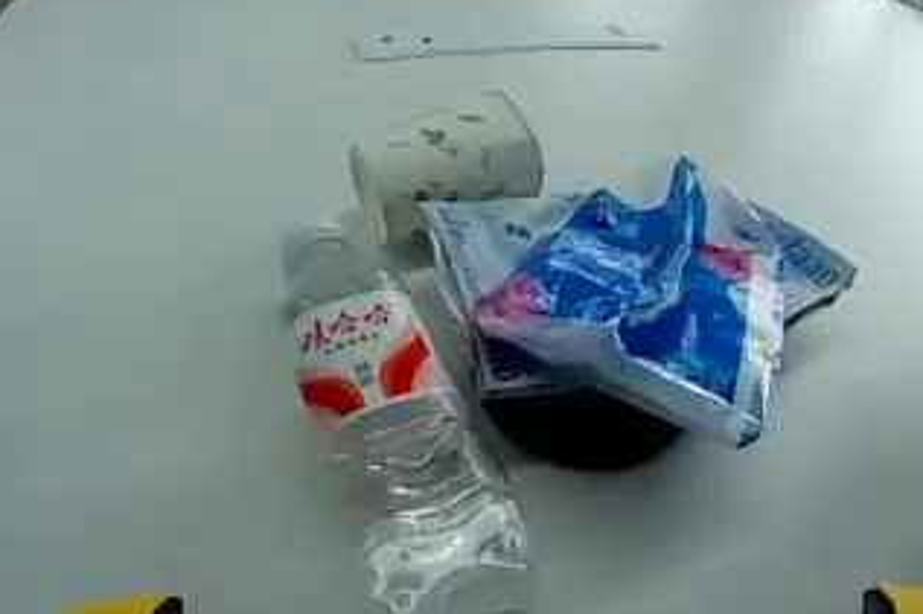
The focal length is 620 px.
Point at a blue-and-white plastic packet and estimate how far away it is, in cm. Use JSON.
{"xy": [650, 301], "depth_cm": 20.1}
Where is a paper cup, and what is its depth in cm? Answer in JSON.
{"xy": [476, 149], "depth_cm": 28.0}
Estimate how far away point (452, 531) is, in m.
0.176
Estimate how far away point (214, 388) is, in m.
0.241
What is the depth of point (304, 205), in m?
0.324
